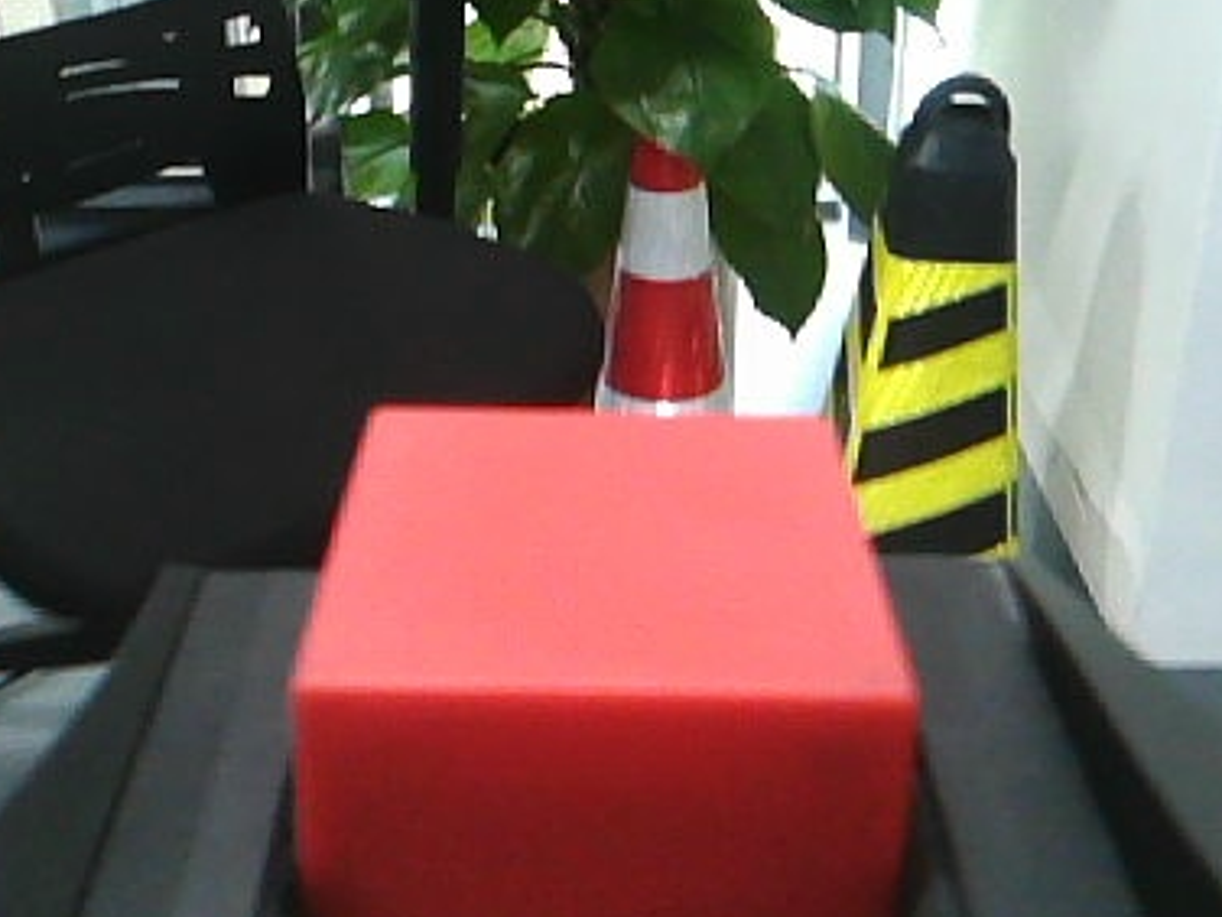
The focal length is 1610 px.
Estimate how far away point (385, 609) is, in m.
0.084
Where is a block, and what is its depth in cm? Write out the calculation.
Location: (602, 691)
Edge pixels: (297, 738), (918, 738)
Apparent span = 918 - 297 = 621 px
Actual span: about 3.1 cm
Distance = focal length * actual span / apparent span = 1610 * 3.1 / 621 = 8.0 cm
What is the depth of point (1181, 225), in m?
1.275
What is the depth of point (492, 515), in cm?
9.1
